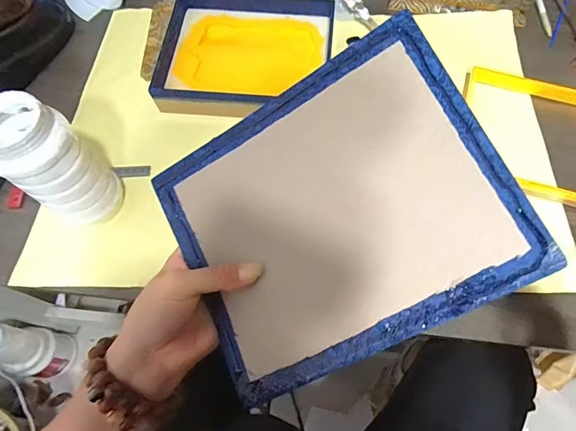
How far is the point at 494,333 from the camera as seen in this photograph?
441mm

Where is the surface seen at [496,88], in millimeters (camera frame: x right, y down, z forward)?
(302, -183, 543)

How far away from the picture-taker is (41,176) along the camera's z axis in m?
0.430

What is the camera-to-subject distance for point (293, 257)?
12.50 inches

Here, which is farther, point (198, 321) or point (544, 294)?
point (544, 294)

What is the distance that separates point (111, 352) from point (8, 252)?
1.207 feet

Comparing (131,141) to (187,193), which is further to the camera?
(131,141)

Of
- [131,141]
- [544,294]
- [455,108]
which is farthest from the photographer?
[131,141]

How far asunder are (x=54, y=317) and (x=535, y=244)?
3.850 feet

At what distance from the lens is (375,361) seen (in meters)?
1.091

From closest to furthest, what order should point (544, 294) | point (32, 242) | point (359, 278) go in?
point (359, 278)
point (544, 294)
point (32, 242)

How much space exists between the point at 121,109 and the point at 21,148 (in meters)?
0.214

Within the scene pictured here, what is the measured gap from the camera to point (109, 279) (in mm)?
568

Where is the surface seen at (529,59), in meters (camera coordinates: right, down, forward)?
(0.383, -0.247, 0.589)

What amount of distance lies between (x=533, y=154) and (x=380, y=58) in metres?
0.365

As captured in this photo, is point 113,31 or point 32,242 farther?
point 113,31

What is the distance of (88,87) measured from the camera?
0.613 metres

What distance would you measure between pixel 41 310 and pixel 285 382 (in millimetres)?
976

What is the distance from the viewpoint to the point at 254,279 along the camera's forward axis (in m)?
0.324

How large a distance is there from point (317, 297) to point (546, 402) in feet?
3.343

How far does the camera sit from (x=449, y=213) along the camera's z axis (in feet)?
0.859

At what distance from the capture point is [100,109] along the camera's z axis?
0.582 m

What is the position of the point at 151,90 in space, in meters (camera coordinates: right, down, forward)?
(-0.181, -0.170, 0.558)
